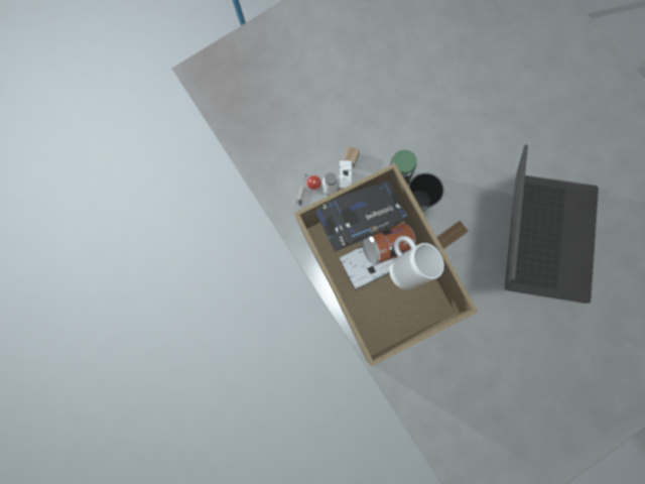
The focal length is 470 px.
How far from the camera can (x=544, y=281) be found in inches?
46.60

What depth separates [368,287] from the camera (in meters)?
1.210

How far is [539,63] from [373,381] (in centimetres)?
133.2

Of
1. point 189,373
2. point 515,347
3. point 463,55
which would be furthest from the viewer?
point 189,373

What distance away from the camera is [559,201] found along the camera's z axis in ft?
4.004

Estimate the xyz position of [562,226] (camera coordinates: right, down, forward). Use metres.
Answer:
(0.613, -0.040, 1.209)

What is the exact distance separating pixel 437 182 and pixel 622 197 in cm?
49.9

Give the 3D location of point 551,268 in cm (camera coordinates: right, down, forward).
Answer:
(57.5, 6.7, 119.0)

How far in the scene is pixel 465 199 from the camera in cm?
124.5

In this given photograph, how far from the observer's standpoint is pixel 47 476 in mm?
1973

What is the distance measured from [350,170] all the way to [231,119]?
383mm

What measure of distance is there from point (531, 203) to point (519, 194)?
204 mm

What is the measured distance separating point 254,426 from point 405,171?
1350 mm

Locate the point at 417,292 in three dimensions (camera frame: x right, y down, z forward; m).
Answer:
(0.241, 0.129, 1.202)

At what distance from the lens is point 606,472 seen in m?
1.884

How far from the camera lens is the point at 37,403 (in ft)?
6.661

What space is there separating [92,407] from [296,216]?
1.519m

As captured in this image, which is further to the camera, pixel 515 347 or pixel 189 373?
pixel 189 373

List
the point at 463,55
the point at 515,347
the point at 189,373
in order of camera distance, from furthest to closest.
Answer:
1. the point at 189,373
2. the point at 463,55
3. the point at 515,347

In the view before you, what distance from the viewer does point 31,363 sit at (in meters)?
2.063

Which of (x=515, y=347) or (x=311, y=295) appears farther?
(x=311, y=295)

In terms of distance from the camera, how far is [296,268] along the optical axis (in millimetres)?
2090
